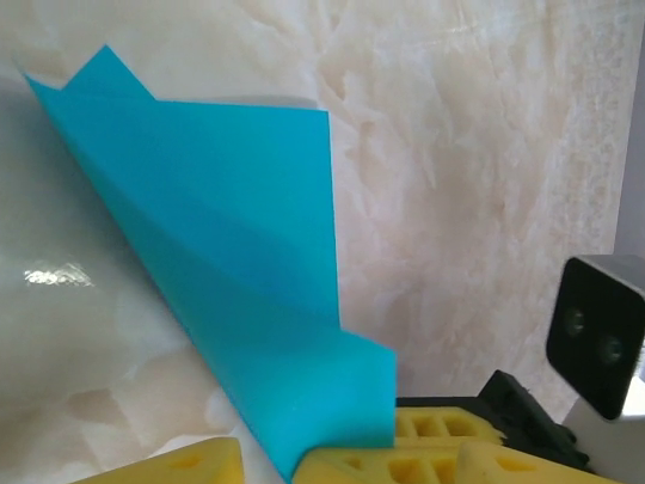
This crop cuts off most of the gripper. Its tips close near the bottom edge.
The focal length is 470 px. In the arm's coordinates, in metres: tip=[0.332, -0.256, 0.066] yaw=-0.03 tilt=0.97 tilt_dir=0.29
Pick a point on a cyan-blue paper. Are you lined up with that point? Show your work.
Cyan-blue paper: pixel (217, 190)
Going straight down, the gripper lands at: (192, 398)
Error right in the picture ≈ 0.008 m
Error up in the picture ≈ 0.054 m
Picture right, in the arm's axes = (cos(yaw), sin(yaw)) = (cos(-0.03), sin(-0.03)) = (1.000, -0.030)
Picture up, in the arm's axes = (-sin(yaw), cos(yaw)) = (0.030, 1.000)
Move = error right × picture right + error up × picture up = 0.008 × (1.000, -0.030) + 0.054 × (0.030, 1.000) = (0.010, 0.054) m
New position = tip + move = (0.332, -0.256) + (0.010, 0.054) = (0.342, -0.202) m
Length of the move = √(0.010² + 0.054²) = 0.055 m
Lined up (within 0.02 m)? 0.055 ≥ 0.02, so no
